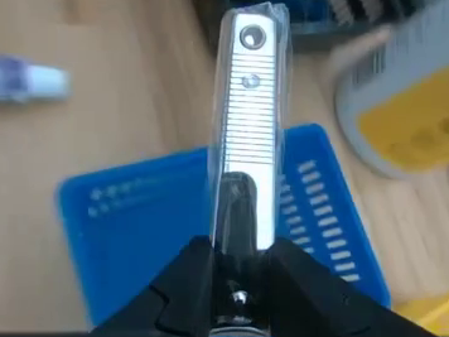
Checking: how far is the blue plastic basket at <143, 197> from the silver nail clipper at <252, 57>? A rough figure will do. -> 13 cm
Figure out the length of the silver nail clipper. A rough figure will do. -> 9 cm
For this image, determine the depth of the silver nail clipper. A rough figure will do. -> 11 cm
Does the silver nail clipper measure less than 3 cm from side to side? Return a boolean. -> True
